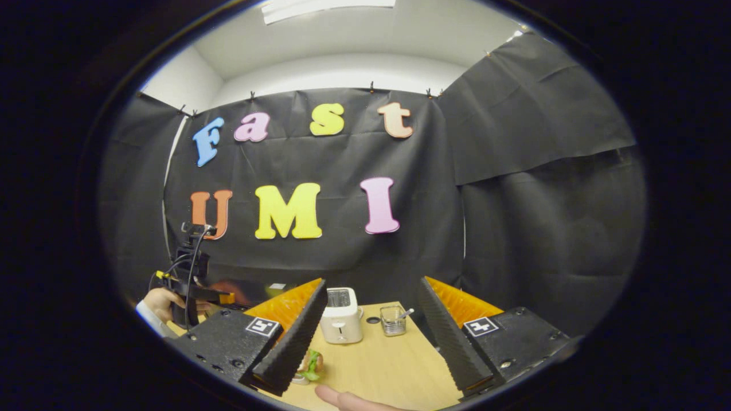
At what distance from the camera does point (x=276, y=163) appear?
Around 86.7 centimetres.
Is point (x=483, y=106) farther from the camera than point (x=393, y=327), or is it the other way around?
Point (x=483, y=106).
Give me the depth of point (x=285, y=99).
Around 89.7 centimetres.
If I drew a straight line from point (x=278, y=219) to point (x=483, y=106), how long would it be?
Around 123.3 centimetres.
